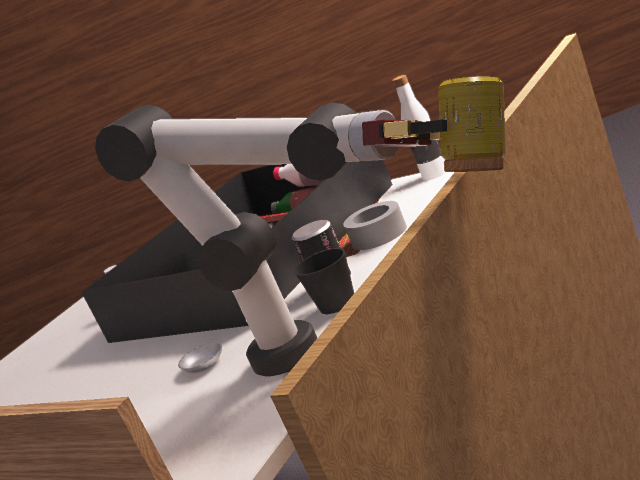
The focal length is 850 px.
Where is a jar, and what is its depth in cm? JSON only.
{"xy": [472, 124], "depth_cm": 101.4}
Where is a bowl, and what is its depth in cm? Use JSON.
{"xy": [201, 357], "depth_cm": 144.3}
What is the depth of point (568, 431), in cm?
129.2
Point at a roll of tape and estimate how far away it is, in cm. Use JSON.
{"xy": [377, 227], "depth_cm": 160.2}
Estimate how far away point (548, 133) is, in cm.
143.2
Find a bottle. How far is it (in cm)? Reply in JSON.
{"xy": [414, 111], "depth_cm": 182.6}
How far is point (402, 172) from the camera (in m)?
4.23
